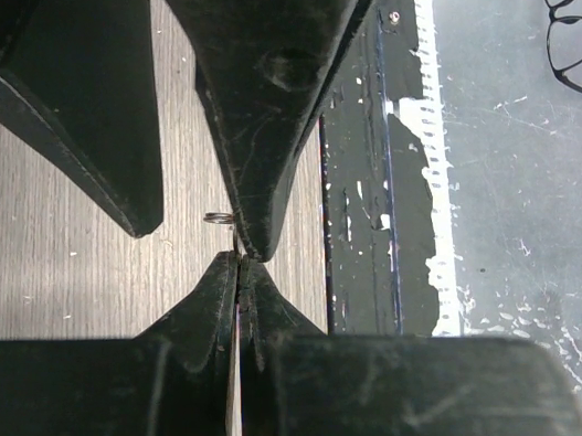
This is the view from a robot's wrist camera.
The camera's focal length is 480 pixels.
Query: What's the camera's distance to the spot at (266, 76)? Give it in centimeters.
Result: 6 centimeters
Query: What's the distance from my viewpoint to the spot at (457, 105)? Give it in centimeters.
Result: 45 centimeters
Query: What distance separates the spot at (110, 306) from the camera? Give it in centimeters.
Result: 27 centimeters
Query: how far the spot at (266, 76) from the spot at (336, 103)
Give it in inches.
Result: 13 inches
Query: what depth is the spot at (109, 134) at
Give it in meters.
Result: 0.10 meters
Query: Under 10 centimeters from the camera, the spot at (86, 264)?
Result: no
